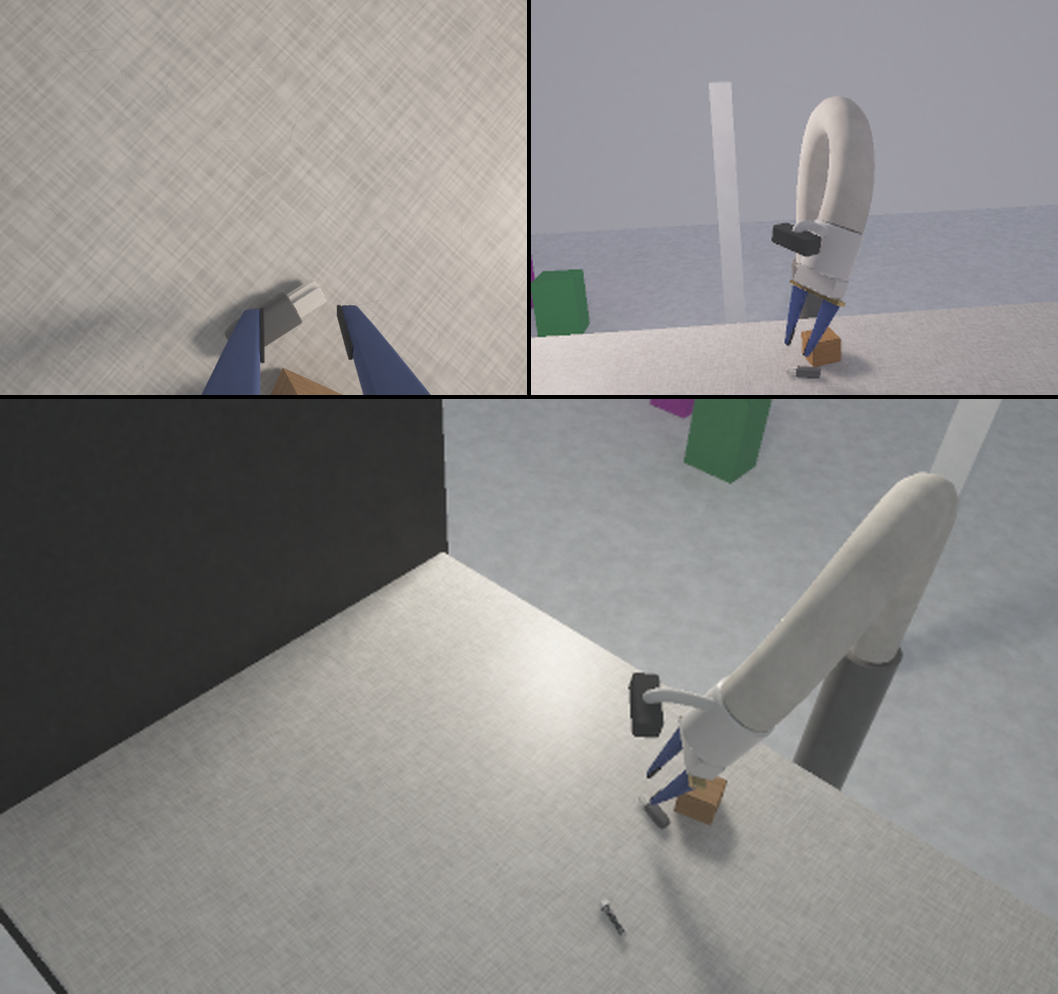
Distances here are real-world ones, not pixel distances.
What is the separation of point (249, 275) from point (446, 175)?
11.7 cm

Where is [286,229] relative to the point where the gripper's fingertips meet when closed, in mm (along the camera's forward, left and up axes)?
(46, 3, 29)

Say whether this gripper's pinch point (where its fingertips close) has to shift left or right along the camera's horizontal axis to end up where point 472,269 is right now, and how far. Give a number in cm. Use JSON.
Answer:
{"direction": "right", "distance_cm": 9.6}

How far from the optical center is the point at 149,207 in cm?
20.7

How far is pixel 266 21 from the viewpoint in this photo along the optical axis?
0.727 feet

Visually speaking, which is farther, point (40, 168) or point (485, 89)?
point (485, 89)

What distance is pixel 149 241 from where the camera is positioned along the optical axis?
8.11 inches

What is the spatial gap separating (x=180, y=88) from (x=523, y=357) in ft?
0.745

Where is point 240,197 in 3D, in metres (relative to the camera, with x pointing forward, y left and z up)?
(0.213, 0.012, 0.000)

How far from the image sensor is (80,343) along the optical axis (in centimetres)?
19.9

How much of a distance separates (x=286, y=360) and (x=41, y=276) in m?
0.123

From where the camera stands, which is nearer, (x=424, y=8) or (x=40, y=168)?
(x=40, y=168)

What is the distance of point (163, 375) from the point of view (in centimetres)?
20.2

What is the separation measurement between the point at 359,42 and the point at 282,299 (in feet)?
0.458

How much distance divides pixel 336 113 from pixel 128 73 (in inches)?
4.19

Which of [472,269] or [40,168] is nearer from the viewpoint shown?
[40,168]

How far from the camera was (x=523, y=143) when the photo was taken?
0.236 metres

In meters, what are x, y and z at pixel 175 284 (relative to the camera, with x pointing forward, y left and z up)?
(0.206, 0.043, -0.042)

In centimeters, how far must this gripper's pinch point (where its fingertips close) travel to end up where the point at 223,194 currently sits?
7.2

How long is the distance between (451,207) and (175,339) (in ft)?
0.515

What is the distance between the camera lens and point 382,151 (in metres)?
0.225

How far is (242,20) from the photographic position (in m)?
0.220

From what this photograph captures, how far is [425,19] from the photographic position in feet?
0.766

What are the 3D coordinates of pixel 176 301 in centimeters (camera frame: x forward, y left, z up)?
(20.6, 4.2, -5.0)
